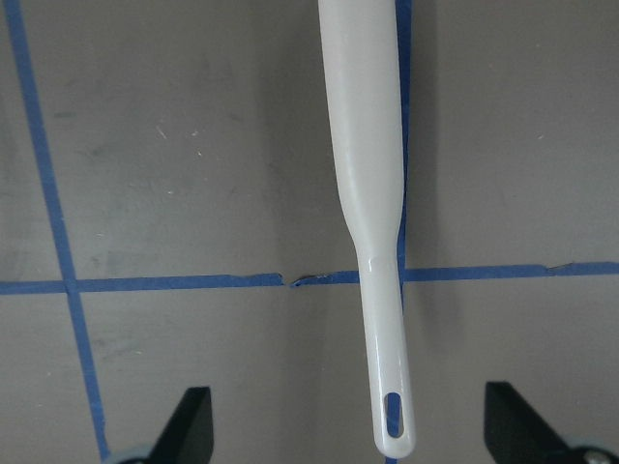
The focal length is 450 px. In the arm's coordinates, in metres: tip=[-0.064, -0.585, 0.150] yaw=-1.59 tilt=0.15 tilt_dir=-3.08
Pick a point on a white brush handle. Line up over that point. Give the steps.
White brush handle: pixel (358, 28)
Going straight down, the gripper lands at: (326, 255)
Error right in the picture ≈ 0.016 m
Error up in the picture ≈ 0.139 m
Picture right, in the arm's axes = (cos(yaw), sin(yaw)) = (cos(-1.59), sin(-1.59)) = (-0.019, -1.000)
Picture up, in the arm's axes = (-sin(yaw), cos(yaw)) = (1.000, -0.019)
Move = error right * picture right + error up * picture up = 0.016 * (-0.019, -1.000) + 0.139 * (1.000, -0.019) = (0.139, -0.019) m
Target = tip + move = (-0.064, -0.585) + (0.139, -0.019) = (0.075, -0.604) m
Length of the move = sqrt(0.139^2 + (-0.019)^2) = 0.140 m
Lined up before the move (within 0.02 m)? 0.140 >= 0.02, so no
